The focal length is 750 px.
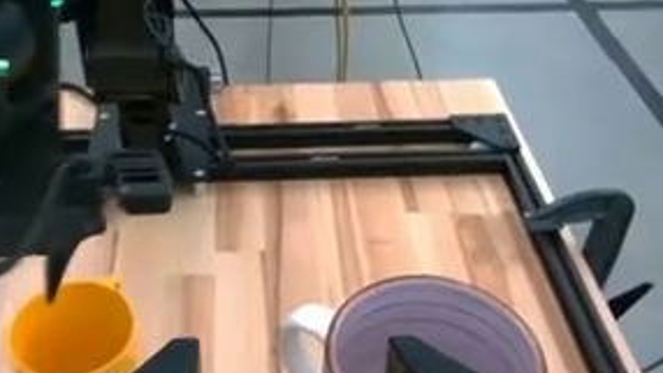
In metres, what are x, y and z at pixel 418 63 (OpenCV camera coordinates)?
(0.282, -0.411, 2.636)

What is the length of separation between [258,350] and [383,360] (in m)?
0.296

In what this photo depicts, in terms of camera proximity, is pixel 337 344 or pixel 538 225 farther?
pixel 538 225

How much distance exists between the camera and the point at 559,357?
0.623 m

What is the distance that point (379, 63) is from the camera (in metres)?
2.623

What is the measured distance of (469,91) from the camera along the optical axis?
92.2 cm

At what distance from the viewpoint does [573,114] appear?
2.444 m

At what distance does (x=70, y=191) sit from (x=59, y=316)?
15.2 centimetres

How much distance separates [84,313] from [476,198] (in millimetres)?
429

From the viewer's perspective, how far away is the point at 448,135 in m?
0.837

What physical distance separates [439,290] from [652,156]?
215.1 centimetres

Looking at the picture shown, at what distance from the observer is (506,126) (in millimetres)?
847

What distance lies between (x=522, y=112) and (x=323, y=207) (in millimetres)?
1808

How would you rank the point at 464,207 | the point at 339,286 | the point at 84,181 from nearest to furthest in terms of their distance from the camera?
the point at 84,181 < the point at 339,286 < the point at 464,207

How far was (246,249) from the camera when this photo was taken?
0.698 m

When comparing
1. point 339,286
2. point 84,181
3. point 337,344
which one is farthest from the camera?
point 339,286

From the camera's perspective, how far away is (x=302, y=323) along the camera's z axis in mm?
338

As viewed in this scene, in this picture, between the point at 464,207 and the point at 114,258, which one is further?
the point at 464,207

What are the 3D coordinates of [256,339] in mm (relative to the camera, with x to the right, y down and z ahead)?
(-64, 127, 615)

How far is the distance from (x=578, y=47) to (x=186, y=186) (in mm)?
2306

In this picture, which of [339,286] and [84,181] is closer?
[84,181]

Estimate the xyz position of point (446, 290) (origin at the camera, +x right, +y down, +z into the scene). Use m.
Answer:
(0.049, 0.046, 0.334)

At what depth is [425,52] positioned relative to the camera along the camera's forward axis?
8.901 ft
